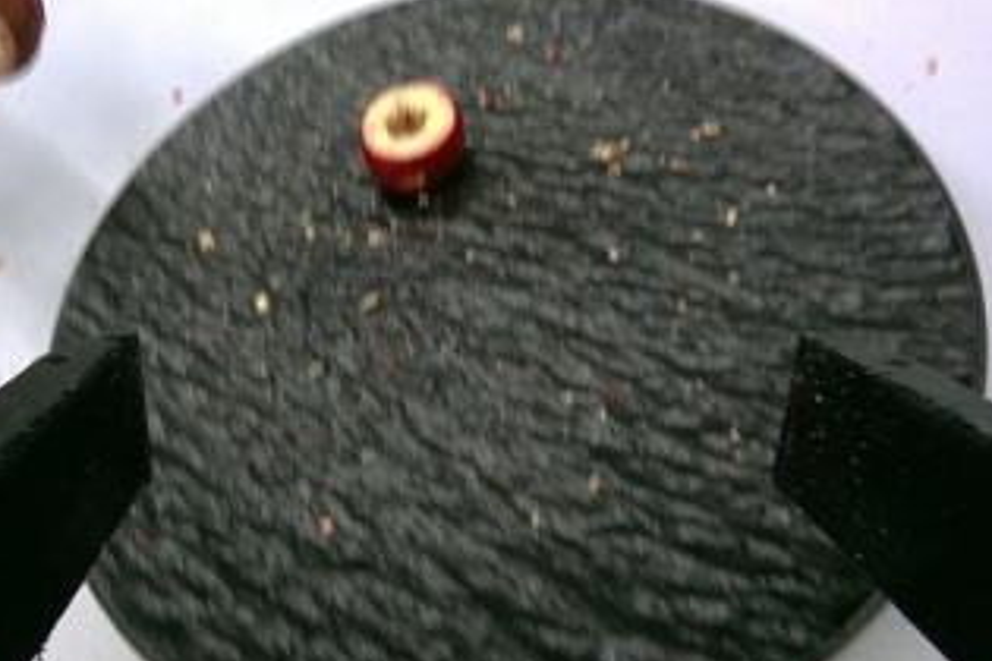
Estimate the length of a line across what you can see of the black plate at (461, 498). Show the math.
True size ≈ 20.3 cm
Opposite edges: (61, 330), (980, 330)
Apparent size = 980 - 61 = 919 px
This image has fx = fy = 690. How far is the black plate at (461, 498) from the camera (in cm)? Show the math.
Depth = focal length * true size / apparent size = 690 * 20.3 / 919 = 15.2 cm
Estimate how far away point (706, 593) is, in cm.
11.4
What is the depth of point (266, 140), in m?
0.212
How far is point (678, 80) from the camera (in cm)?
18.1
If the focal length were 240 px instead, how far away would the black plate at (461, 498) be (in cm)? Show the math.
Depth = focal length * true size / apparent size = 240 * 20.3 / 919 = 5.3 cm
